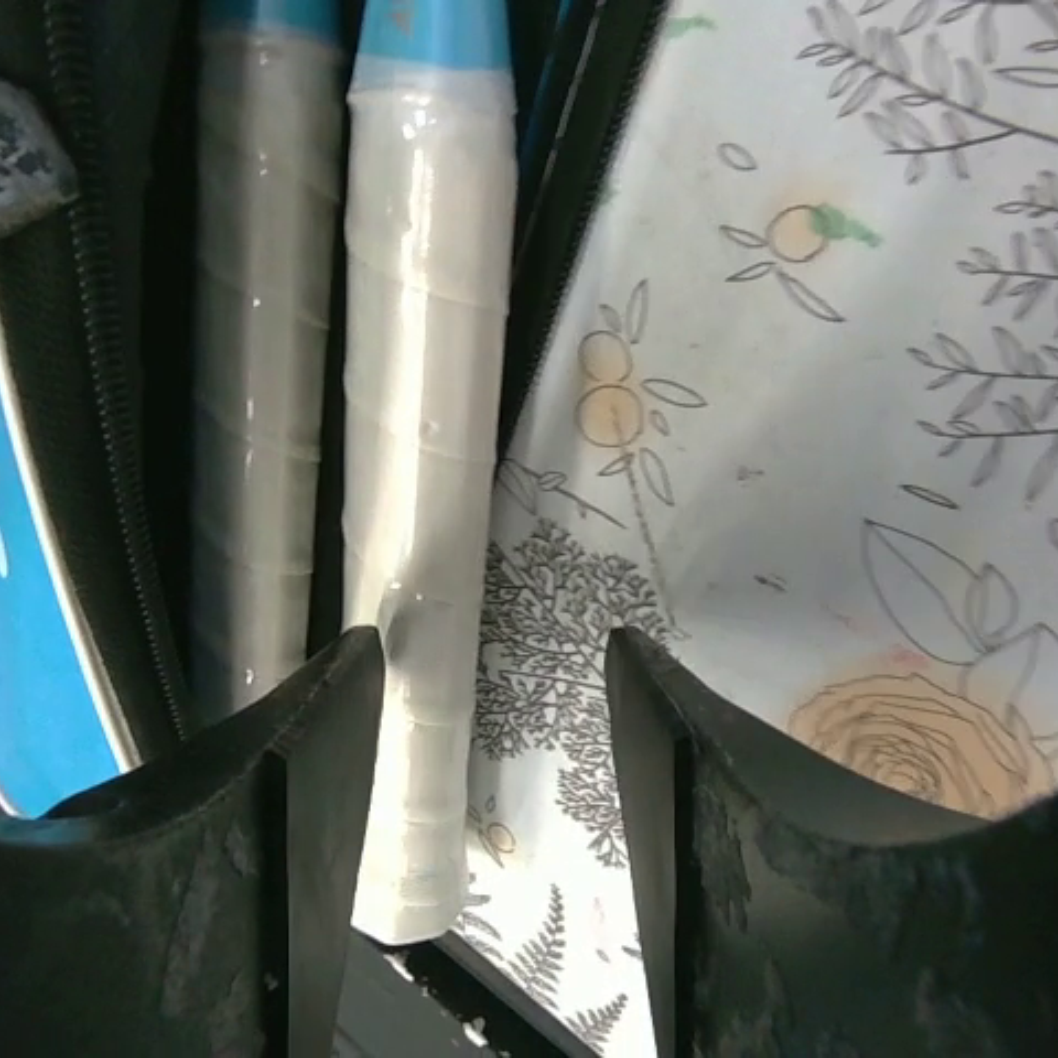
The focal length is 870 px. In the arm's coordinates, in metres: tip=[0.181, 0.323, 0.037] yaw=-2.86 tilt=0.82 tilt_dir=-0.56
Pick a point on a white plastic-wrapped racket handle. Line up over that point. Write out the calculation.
White plastic-wrapped racket handle: pixel (433, 126)
Where the gripper would land: (559, 609)
Error right in the image ≈ -0.002 m
Error up in the image ≈ 0.082 m
Image right, in the arm's axes = (cos(yaw), sin(yaw)) = (cos(-2.86), sin(-2.86)) = (-0.961, -0.278)
Image up, in the arm's axes = (-sin(yaw), cos(yaw)) = (0.278, -0.961)
Move = error right * image right + error up * image up = -0.002 * (-0.961, -0.278) + 0.082 * (0.278, -0.961) = (0.025, -0.078) m
Target = tip + move = (0.181, 0.323) + (0.025, -0.078) = (0.206, 0.245) m
Distance to move = sqrt(0.025^2 + (-0.078)^2) = 0.082 m
Lined up already (within 0.02 m)? 0.082 >= 0.02, so no
